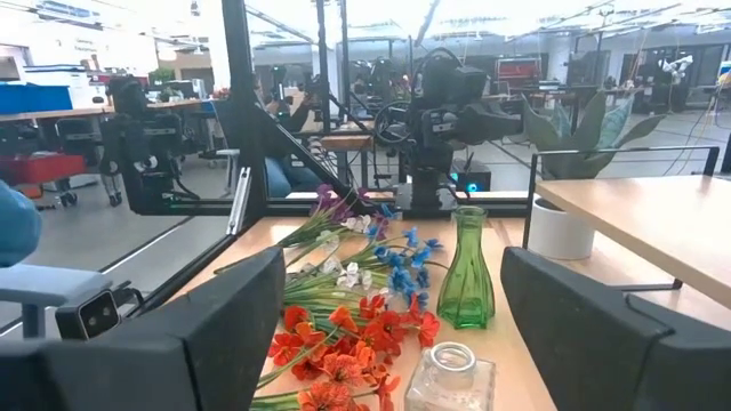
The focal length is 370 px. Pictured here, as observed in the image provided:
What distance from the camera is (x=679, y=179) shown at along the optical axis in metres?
0.406

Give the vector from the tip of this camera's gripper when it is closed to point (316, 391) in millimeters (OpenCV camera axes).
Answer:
(-45, 114, 154)

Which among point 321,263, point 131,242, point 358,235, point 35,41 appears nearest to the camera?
point 321,263

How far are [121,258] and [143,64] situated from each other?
2.411 meters

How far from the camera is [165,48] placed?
385.3cm

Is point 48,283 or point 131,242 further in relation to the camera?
point 131,242

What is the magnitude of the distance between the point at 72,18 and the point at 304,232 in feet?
13.629

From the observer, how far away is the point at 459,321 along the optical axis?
0.408 m

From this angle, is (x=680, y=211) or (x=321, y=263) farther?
(x=321, y=263)

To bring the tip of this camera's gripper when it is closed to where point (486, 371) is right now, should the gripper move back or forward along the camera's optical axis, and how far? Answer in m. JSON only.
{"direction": "forward", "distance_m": 0.131}

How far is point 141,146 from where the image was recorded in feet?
2.560

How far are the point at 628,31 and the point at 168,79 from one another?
4646mm

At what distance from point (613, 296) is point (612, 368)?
0.014 meters

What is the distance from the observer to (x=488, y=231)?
67.0 centimetres

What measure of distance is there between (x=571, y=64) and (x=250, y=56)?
3.809m

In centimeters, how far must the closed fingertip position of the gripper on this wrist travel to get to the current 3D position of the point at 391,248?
49.9

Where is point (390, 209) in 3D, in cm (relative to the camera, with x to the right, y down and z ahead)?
(5.0, 1.1, 75.9)

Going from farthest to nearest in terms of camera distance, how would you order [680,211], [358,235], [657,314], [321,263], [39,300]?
1. [358,235]
2. [321,263]
3. [39,300]
4. [680,211]
5. [657,314]

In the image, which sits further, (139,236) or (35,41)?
(35,41)

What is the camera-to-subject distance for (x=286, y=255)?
59.8cm

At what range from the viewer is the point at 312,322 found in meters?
0.392

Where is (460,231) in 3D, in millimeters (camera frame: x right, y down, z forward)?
(103, 29, 399)

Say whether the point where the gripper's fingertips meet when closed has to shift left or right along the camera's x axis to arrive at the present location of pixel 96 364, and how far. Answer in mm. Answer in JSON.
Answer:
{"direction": "left", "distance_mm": 40}

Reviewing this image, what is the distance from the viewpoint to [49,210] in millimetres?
3415

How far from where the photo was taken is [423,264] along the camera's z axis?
1.803 ft

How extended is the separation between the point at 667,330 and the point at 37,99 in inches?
148.72

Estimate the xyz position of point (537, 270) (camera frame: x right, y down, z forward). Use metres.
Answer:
(0.042, 0.016, 0.090)
